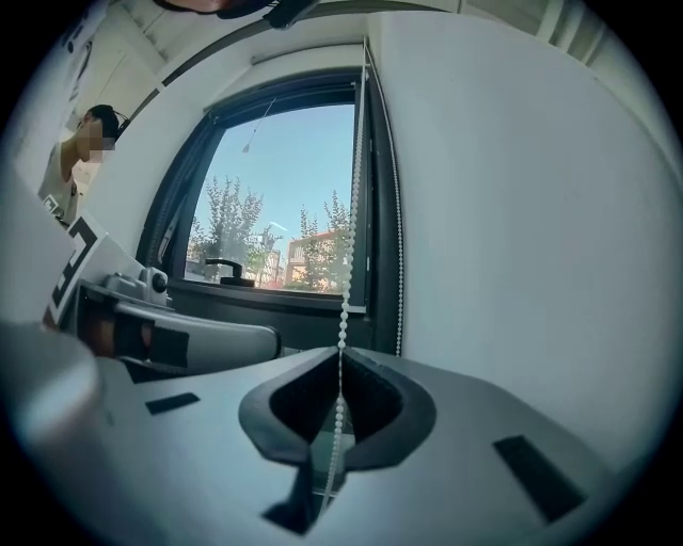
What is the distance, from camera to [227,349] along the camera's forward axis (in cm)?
7.1

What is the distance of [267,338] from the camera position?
0.288ft

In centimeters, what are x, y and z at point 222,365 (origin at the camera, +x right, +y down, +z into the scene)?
(-6.6, 5.2, 6.9)

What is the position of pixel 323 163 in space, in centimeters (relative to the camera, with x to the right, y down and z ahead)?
(-5.2, -29.7, 39.9)

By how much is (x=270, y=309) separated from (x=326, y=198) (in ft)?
0.963

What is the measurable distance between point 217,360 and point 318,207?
15.18 inches

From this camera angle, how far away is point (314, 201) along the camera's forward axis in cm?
39.4

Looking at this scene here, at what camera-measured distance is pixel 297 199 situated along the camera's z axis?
401 mm

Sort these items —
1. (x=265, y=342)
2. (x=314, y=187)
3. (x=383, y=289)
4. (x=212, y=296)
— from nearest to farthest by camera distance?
(x=265, y=342)
(x=383, y=289)
(x=212, y=296)
(x=314, y=187)

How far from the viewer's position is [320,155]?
40.2 centimetres

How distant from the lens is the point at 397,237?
0.223 meters

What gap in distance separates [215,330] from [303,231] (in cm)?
34.9

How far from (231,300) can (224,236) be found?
262 mm

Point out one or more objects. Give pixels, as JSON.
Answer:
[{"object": "white bead chain", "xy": [352, 218]}, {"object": "black window handle", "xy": [236, 272]}, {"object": "glass", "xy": [288, 225]}]

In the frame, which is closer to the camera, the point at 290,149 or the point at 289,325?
the point at 289,325

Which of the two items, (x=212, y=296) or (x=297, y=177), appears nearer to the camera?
(x=212, y=296)

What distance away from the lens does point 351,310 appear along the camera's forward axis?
24.6 centimetres

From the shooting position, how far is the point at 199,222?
449mm
